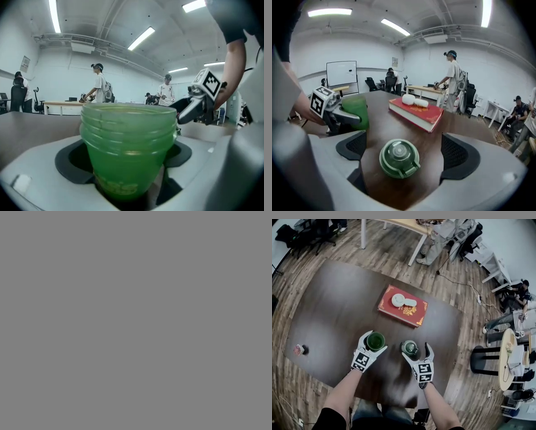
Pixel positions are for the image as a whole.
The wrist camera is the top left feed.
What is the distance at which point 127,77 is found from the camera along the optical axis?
11.714 ft

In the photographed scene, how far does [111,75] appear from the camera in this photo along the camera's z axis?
3.066 meters

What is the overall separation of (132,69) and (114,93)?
1875mm

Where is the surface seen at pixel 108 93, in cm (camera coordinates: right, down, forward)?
(-51.8, -26.0, 141.8)

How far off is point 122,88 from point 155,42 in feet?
9.488

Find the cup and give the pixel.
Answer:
(128,150)

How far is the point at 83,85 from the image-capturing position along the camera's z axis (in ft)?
7.930

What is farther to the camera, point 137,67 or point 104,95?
point 137,67

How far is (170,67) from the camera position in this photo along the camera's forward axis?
4.506m

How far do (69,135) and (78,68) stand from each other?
11.112ft

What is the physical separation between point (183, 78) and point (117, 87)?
15.578 feet

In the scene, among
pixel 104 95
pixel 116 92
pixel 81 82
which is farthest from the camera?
pixel 116 92

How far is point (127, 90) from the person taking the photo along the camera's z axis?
12.036 ft

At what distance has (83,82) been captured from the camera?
2.397m

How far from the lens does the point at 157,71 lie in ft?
15.322

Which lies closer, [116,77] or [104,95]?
[104,95]

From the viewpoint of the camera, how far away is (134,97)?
399.1 cm

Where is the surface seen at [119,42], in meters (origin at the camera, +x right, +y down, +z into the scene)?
(-0.582, -3.025, 2.447)
